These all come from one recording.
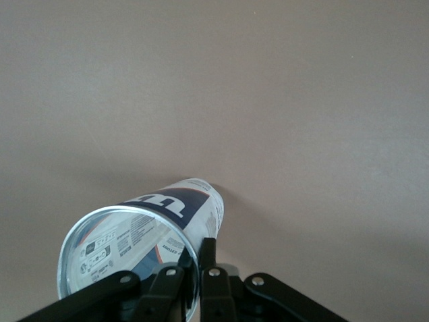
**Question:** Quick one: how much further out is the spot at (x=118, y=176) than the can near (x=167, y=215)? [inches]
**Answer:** 8.5 inches

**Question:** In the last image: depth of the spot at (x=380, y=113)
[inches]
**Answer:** 12.2 inches

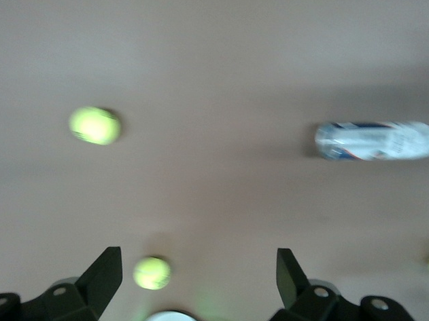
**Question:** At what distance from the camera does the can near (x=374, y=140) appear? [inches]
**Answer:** 20.1 inches

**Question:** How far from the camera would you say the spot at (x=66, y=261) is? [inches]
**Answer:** 24.4 inches

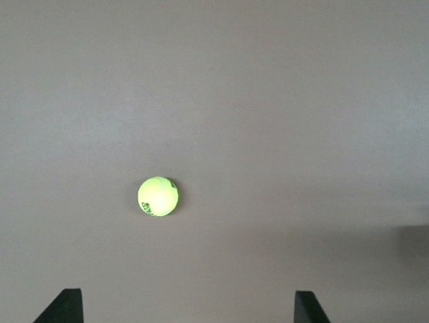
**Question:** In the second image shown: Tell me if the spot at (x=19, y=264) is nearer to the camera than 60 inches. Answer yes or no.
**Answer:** Yes

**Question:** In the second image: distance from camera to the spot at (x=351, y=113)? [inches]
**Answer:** 21.8 inches

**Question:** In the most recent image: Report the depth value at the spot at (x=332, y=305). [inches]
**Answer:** 25.7 inches

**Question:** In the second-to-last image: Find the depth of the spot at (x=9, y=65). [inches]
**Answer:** 18.9 inches

